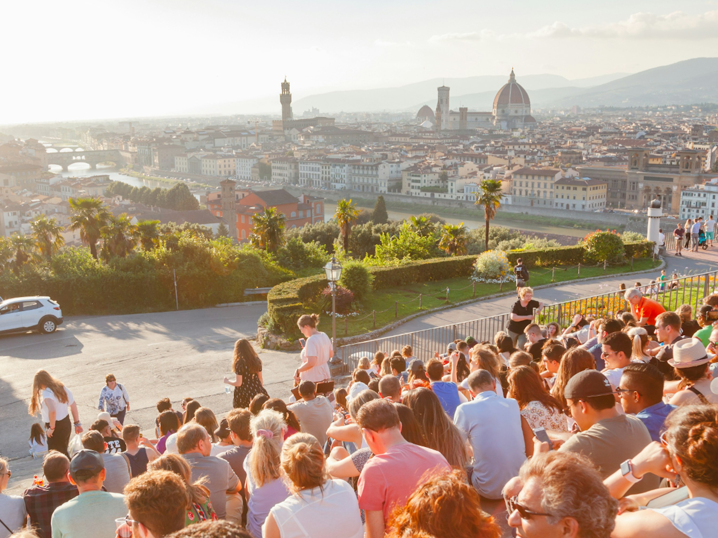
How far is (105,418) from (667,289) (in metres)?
12.4

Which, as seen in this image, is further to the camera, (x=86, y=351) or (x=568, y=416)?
(x=86, y=351)

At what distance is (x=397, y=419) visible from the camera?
4.01m

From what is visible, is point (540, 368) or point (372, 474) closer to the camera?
point (372, 474)

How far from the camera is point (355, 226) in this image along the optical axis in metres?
60.4

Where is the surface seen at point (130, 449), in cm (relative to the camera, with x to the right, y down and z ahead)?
(-212, 168, 602)

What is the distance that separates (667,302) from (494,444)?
11.5m

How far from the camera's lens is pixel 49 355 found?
17912 millimetres

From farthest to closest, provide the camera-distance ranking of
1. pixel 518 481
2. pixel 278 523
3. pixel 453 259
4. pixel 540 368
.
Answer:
pixel 453 259 > pixel 540 368 > pixel 278 523 > pixel 518 481

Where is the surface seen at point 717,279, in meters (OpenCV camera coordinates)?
(7.51, 0.26, 14.74)

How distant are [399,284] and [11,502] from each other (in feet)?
72.4

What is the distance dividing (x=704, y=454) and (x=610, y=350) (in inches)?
134

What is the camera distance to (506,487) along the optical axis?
2712 millimetres

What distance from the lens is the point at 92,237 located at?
31654 millimetres

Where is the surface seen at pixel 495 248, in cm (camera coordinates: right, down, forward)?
(814, -119, 4113)

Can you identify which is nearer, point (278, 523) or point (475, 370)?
point (278, 523)

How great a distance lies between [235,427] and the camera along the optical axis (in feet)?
18.6

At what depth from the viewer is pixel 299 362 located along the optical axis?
682 inches

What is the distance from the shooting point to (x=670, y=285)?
15062 mm

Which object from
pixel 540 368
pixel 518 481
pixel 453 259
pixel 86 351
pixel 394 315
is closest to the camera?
pixel 518 481

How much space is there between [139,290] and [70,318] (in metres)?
3.02

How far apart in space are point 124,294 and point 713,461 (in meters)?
25.1

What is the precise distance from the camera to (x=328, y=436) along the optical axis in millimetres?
6179
